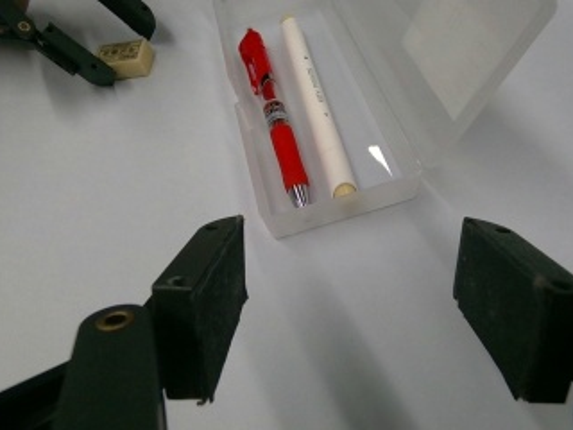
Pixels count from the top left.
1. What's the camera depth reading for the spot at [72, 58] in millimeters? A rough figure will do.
233
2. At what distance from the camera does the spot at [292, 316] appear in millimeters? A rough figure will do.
156
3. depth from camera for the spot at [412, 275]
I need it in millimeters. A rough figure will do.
155
